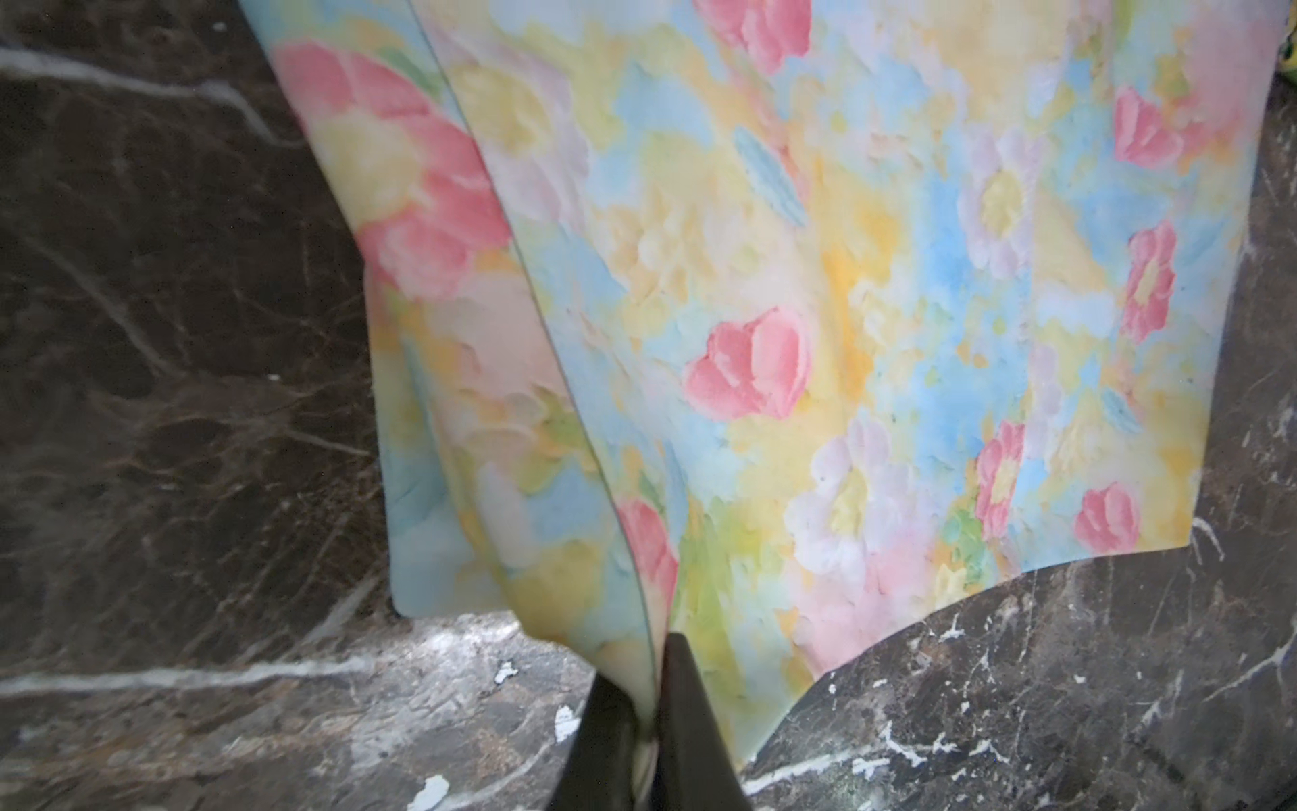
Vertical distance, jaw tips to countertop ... 43 millimetres
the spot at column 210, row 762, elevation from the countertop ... 0 millimetres
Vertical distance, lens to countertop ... 126 millimetres
